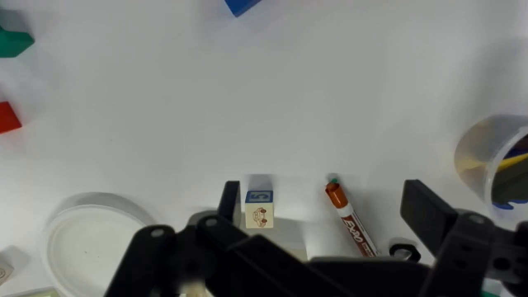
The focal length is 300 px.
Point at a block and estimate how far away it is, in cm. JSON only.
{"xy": [259, 198], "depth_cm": 32.6}
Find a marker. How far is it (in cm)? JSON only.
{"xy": [334, 190], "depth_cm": 32.3}
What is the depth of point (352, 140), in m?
0.322
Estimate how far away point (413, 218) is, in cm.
14.8
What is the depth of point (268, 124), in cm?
32.0
